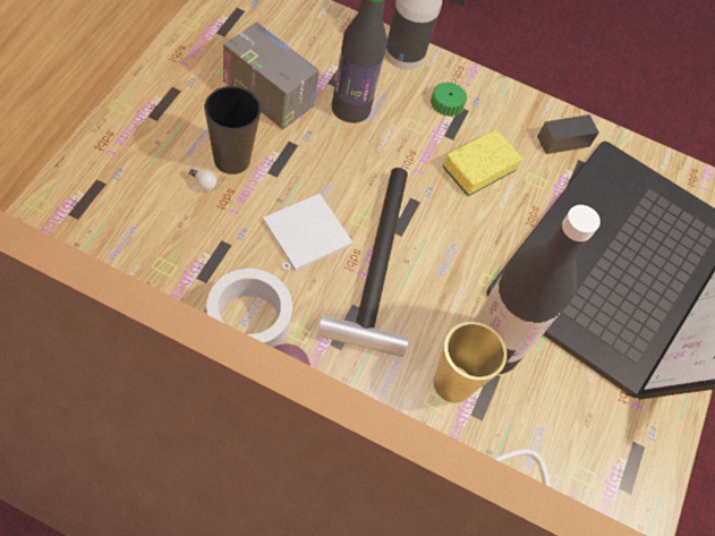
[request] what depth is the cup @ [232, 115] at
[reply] 1083 mm
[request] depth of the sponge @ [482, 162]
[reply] 1143 mm
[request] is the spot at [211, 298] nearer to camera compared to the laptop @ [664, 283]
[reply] yes
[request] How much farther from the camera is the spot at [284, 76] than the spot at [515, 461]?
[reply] 145 mm
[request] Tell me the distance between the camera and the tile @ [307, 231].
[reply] 1072 mm
